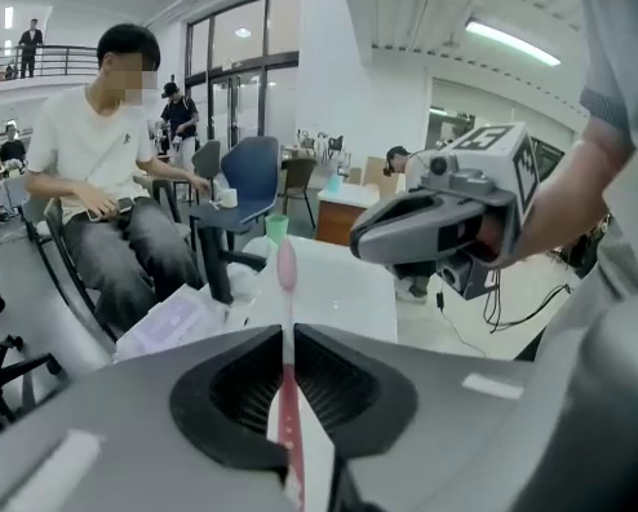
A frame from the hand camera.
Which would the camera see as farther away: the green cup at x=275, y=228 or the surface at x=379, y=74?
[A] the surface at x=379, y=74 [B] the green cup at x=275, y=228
A
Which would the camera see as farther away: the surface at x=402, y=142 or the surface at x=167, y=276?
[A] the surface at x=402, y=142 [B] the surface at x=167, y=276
A
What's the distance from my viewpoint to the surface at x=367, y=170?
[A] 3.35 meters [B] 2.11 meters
A
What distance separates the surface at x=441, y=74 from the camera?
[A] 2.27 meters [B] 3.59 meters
A
